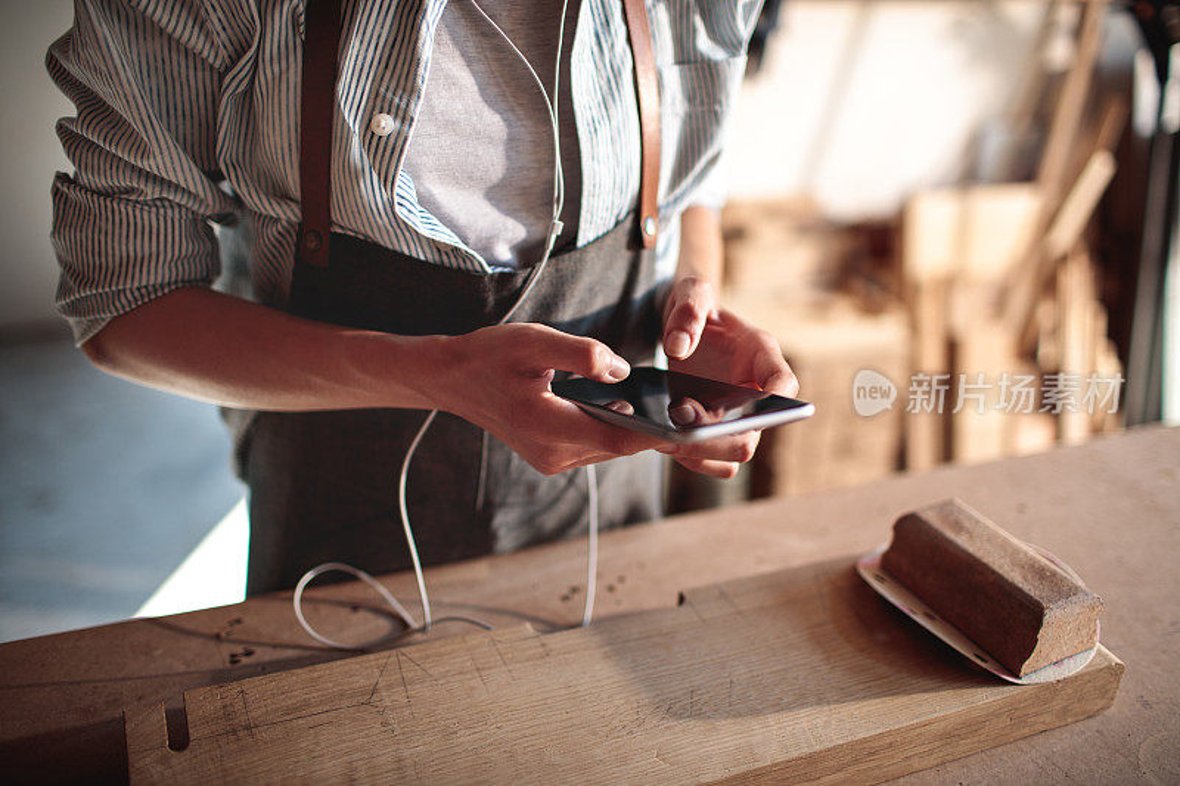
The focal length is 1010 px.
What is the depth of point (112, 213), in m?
0.561
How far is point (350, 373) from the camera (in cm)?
57.7
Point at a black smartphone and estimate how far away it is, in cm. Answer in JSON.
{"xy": [682, 404], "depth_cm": 51.7}
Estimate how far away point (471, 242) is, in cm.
60.6
